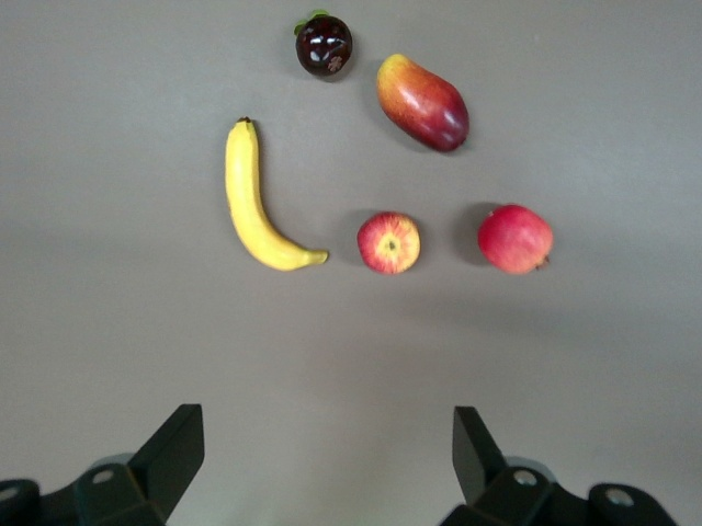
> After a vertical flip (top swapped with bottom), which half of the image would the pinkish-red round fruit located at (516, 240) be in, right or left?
Right
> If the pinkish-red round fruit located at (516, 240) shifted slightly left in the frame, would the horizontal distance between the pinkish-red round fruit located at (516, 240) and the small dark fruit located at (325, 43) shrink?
Yes
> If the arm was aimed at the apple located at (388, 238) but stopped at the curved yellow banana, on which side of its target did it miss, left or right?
Left
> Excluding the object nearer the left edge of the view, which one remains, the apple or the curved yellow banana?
The apple
